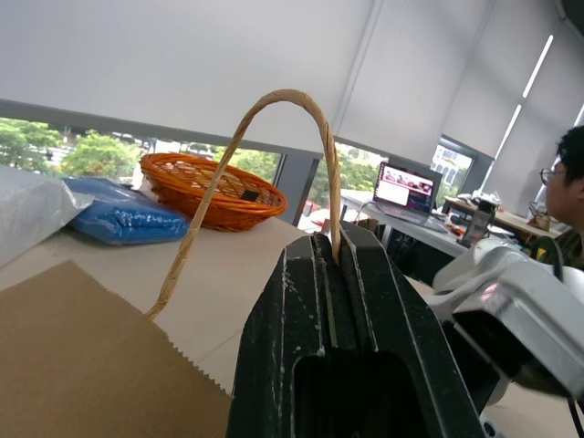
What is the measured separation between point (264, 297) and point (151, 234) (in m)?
0.440

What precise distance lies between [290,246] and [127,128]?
77.0 cm

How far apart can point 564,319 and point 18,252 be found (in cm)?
43.2

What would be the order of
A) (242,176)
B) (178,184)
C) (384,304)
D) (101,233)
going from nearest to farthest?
(384,304)
(101,233)
(178,184)
(242,176)

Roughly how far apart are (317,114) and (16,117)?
692mm

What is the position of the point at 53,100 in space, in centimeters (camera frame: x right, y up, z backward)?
(-42.1, 21.0, -62.6)

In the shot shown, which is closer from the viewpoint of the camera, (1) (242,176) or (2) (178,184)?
(2) (178,184)

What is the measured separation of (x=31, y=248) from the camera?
1.262 ft

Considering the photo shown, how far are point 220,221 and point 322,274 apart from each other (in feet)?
1.774

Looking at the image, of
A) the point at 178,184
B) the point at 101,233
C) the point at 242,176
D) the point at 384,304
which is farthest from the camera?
the point at 242,176

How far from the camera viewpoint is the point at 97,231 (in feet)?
1.371

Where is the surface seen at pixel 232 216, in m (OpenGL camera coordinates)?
(-0.098, 0.005, -0.588)

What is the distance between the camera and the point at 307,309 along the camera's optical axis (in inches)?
2.45

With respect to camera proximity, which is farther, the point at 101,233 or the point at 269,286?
the point at 101,233

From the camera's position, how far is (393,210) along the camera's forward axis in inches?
61.78

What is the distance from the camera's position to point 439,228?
4.759ft

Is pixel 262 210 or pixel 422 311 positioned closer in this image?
pixel 422 311

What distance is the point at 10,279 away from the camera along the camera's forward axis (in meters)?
0.336

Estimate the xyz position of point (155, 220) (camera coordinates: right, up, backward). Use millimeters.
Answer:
(-182, -1, -478)

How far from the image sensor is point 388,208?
1.556 m

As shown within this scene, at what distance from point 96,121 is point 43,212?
396mm

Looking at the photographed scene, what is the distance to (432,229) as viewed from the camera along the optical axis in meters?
1.396

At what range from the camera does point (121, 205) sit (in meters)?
0.448
